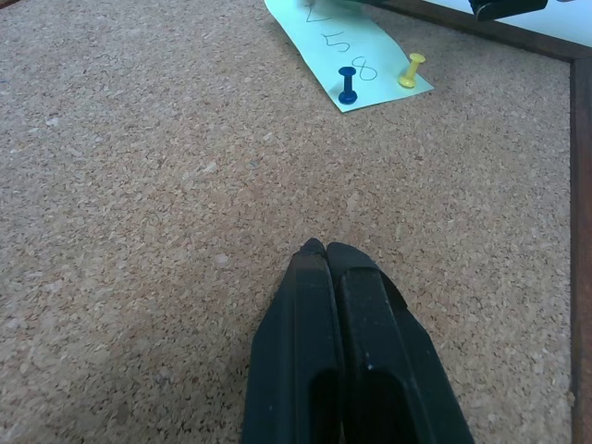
> What is the depth value of point (x=533, y=177) in mm? Answer in JSON.
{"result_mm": 135}
> Am I right that point (x=339, y=119) is closer to the camera than point (x=95, y=207), or not? Answer in JSON.
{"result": false}
> At what distance from the camera does point (x=48, y=192) appear in mm? Answer in JSON.
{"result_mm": 112}
> Depth of point (x=185, y=323) from the viewer in mm? Answer in JSON.
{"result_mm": 92}
> How far back from the lens is point (x=50, y=339) in mm? Answer in JSON.
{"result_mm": 87}
> Say whether point (x=117, y=378) is located less than 200 mm from the camera that shot this. Answer in JSON.
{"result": true}
